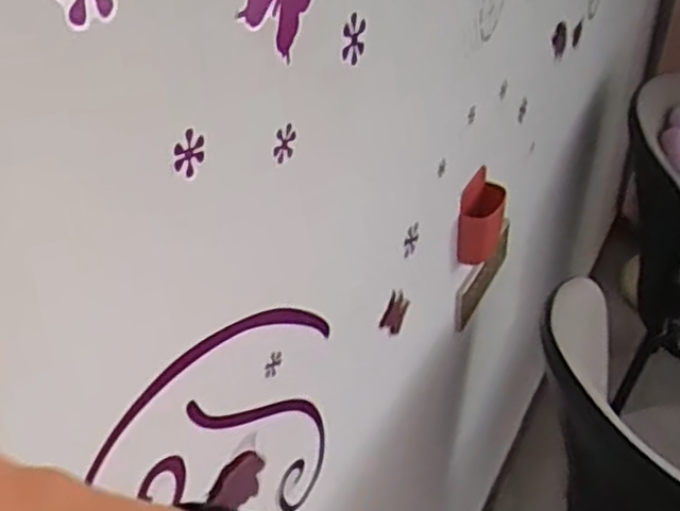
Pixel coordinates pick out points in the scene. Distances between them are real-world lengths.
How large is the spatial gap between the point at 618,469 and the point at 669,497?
65 mm

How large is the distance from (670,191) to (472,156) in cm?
61.6

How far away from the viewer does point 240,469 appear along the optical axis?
0.565m

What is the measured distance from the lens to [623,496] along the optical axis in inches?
35.56

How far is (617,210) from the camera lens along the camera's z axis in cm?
201.1

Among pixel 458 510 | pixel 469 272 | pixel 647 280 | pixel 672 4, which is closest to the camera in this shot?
pixel 469 272

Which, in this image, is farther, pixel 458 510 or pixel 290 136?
pixel 458 510

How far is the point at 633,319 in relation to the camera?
191.6 centimetres

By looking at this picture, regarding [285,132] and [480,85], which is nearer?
[285,132]

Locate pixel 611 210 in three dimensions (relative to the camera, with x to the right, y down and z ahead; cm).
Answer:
(72.2, -11.9, 197.9)

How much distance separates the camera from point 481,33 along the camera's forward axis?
79.5cm

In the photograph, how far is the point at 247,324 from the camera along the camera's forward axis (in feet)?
1.644

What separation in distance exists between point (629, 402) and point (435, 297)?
3.885 feet

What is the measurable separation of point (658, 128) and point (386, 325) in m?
0.851

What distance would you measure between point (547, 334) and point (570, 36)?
0.486 metres

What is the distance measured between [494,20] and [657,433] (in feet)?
2.501

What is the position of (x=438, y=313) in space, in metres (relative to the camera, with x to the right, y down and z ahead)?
(0.123, 0.073, 0.926)

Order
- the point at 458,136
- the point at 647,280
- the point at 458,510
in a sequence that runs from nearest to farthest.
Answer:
the point at 458,136 < the point at 458,510 < the point at 647,280

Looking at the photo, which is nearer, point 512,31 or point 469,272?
point 512,31

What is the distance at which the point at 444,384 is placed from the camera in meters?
1.057

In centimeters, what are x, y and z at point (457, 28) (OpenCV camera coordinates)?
(11.7, -22.7, 73.8)

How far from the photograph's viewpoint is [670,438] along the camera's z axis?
1.206 metres

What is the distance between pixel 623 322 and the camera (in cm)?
199.9
